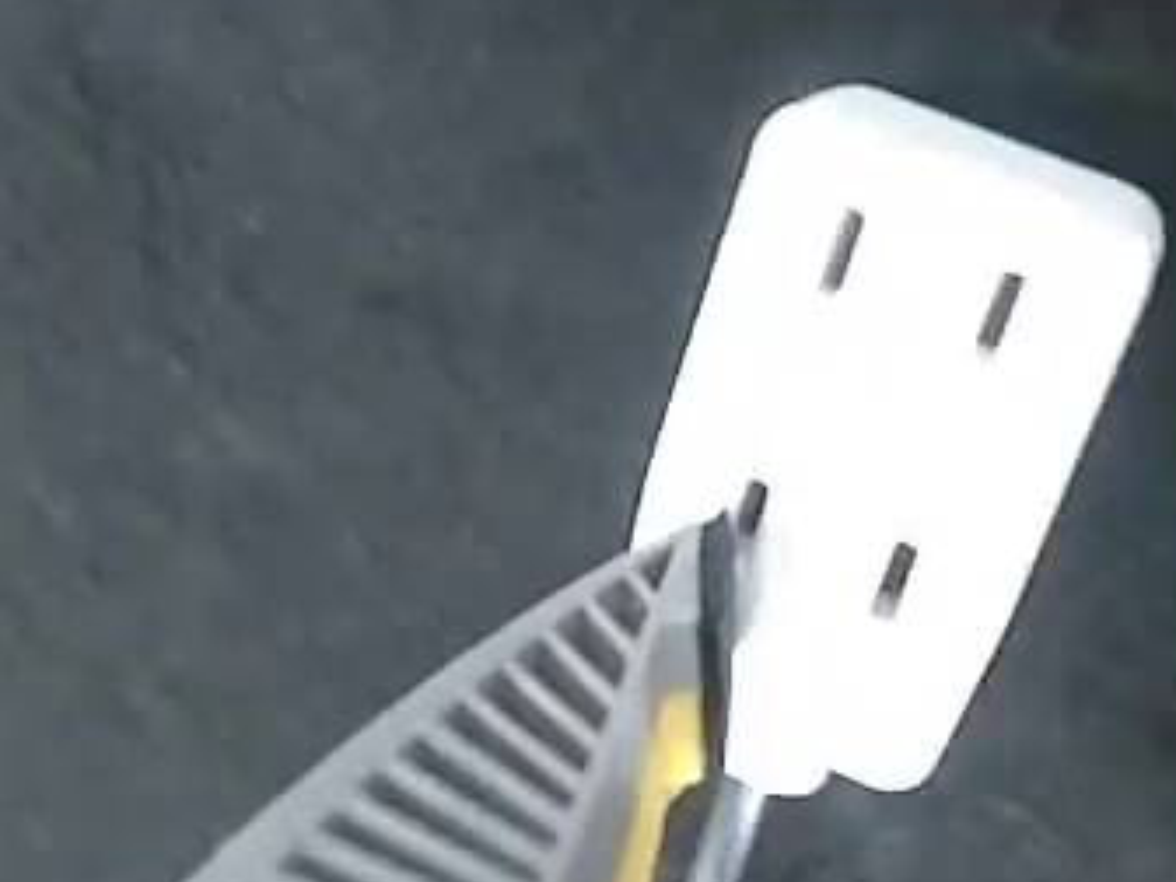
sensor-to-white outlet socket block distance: 118 mm
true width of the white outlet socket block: 30 mm
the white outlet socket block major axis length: 55 mm
